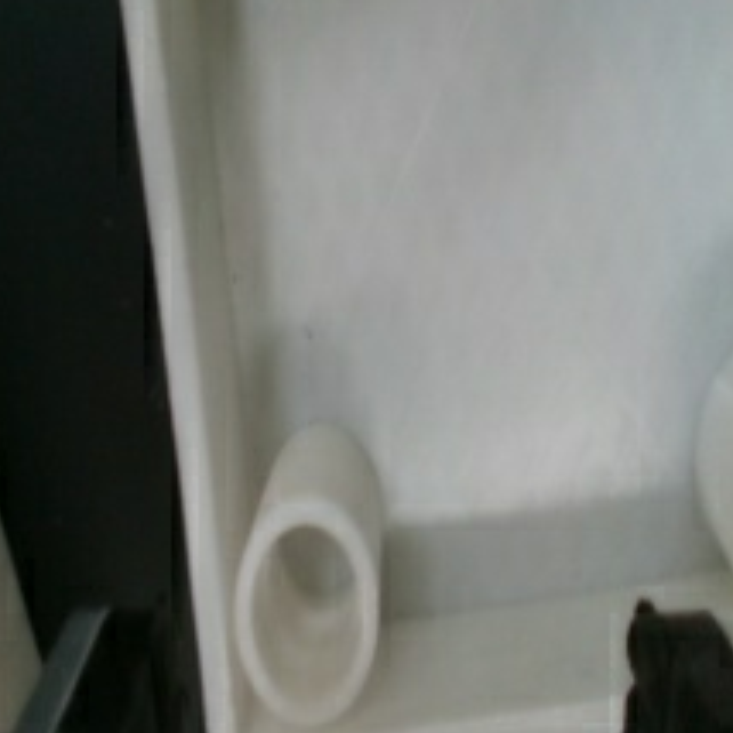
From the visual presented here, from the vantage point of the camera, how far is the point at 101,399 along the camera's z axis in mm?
147

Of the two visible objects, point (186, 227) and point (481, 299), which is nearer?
point (186, 227)

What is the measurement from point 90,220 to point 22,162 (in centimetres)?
1.8

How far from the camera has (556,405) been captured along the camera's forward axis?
14.1cm

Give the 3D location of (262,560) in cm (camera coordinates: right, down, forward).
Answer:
(-2.4, 2.5, 12.2)

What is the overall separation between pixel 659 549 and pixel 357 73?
0.11 metres

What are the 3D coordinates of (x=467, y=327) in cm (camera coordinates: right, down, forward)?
(2.6, -0.6, 13.8)

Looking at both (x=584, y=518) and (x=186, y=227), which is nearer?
(x=186, y=227)

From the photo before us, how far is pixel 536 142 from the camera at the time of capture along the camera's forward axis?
130mm

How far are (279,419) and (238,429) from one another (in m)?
0.01

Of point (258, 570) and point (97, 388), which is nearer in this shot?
point (258, 570)

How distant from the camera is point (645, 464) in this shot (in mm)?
143

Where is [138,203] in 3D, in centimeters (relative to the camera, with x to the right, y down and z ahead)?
(-5.7, -2.3, 13.7)

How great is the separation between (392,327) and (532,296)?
0.117 feet

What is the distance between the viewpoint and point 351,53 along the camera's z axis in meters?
0.13

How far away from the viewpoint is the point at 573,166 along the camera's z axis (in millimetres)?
131

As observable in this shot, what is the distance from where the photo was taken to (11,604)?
15.1 cm

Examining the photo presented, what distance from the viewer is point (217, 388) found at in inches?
4.97

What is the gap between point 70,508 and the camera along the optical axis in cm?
15.3

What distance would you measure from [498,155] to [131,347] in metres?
0.10
